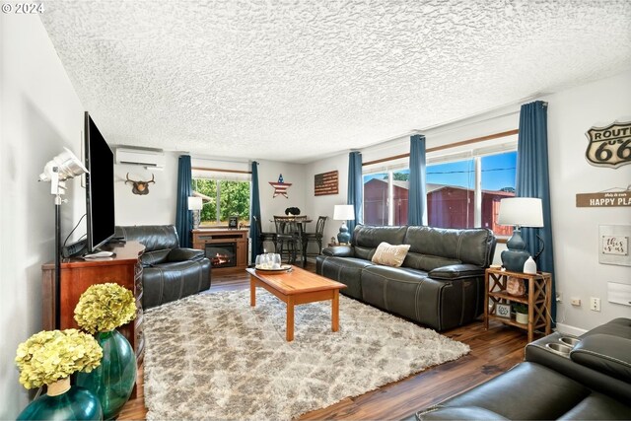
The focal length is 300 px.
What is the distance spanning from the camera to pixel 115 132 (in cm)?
451

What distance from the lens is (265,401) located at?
180cm

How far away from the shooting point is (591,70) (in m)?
2.50

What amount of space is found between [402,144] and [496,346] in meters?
3.22

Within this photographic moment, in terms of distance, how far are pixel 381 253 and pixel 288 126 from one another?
7.02ft

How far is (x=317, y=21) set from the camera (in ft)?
5.99

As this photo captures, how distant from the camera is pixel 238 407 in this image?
1739 mm

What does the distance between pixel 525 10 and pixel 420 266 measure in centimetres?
278

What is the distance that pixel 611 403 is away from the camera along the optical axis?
1.14 m

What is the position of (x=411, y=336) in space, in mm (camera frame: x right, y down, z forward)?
(867, 1139, 2738)

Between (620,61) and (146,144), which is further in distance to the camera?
(146,144)

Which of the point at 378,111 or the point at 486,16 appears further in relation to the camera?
the point at 378,111

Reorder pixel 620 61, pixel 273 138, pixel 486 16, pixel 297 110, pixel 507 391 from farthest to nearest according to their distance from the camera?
pixel 273 138
pixel 297 110
pixel 620 61
pixel 486 16
pixel 507 391

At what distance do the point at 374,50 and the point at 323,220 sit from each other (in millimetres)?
4705

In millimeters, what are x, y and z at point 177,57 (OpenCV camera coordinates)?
(-1030, -1145, 2273)

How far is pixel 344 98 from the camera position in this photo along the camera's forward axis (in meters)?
3.11

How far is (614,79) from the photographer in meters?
2.59

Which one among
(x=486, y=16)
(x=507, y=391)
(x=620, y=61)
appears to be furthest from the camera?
(x=620, y=61)

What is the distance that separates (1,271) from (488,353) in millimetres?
3132

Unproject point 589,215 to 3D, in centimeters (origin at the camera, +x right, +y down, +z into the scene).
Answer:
(246, 4, 273)

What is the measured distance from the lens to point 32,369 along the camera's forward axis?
1121 mm

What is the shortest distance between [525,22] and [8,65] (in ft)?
9.03

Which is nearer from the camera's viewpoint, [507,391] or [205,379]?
[507,391]
